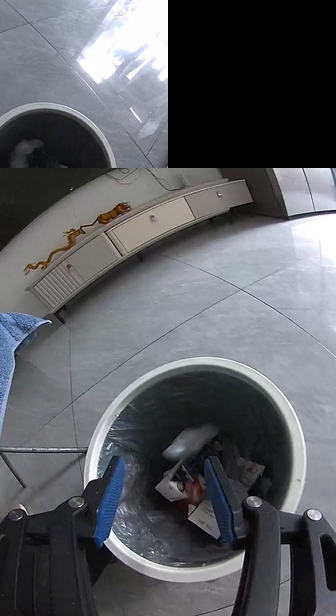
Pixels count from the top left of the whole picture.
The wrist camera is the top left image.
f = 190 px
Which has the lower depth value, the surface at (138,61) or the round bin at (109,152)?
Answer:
round bin at (109,152)
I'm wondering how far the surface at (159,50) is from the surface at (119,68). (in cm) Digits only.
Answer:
58.3
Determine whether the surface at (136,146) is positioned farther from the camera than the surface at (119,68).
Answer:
nope
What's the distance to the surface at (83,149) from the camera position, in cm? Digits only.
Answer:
36.4
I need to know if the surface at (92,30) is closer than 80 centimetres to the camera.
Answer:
nope
